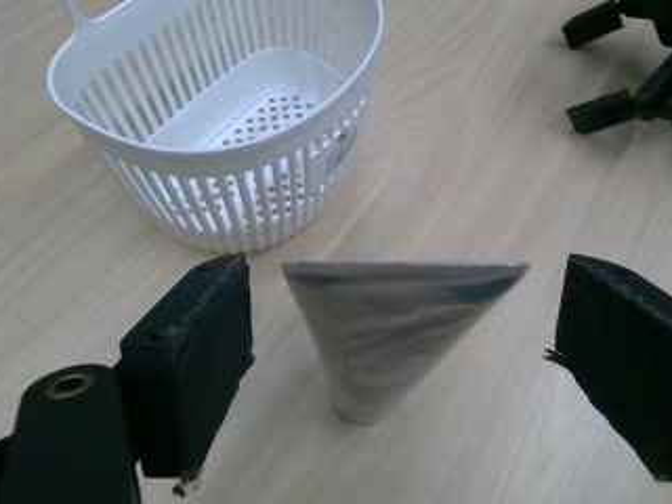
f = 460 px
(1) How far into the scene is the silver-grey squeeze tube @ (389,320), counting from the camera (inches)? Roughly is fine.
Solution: 5
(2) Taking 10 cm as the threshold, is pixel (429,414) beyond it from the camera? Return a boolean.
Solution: true
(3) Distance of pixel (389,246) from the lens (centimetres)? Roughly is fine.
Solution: 28
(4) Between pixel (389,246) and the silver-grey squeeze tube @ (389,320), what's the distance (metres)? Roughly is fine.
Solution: 0.15
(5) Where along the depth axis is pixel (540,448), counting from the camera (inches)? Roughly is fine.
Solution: 9
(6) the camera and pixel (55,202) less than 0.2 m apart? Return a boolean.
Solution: false
